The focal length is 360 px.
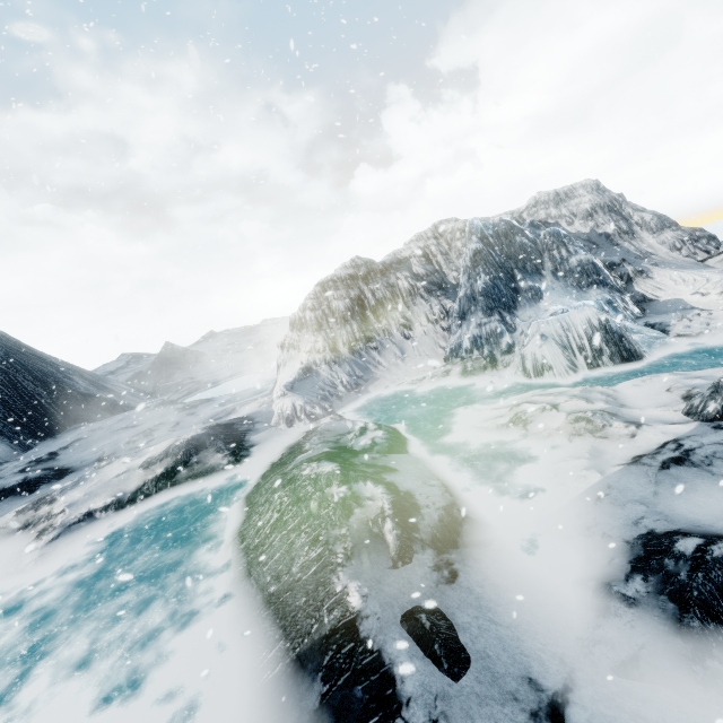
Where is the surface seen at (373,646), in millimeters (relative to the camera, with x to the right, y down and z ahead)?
(128, 3070, 3891)

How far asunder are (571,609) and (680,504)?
216cm

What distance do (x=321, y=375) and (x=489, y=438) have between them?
25.8 ft

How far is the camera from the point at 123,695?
4.71m

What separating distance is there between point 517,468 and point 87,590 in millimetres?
8707

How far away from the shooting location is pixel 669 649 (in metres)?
3.32

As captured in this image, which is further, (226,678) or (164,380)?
(164,380)

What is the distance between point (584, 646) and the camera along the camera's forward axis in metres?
3.56

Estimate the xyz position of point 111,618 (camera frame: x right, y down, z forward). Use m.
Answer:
(-4.28, 4.39, 6.18)

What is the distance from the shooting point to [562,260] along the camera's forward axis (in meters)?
14.7

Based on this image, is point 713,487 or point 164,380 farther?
point 164,380

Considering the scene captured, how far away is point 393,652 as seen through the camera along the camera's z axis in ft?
12.4

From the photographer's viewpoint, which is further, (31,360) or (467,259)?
(31,360)

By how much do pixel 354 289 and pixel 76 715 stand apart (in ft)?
49.2

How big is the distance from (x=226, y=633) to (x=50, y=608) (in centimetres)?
456

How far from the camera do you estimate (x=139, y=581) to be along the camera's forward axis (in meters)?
6.95

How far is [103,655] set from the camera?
545 cm

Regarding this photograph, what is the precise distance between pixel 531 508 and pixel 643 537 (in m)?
1.50

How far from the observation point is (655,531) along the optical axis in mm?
4312

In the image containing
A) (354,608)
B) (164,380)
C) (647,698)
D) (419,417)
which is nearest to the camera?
(647,698)

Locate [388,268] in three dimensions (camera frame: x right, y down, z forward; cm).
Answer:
(133, -467, 1811)

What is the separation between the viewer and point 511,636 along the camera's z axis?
3.74m

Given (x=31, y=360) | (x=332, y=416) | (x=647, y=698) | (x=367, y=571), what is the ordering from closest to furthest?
(x=647, y=698)
(x=367, y=571)
(x=332, y=416)
(x=31, y=360)
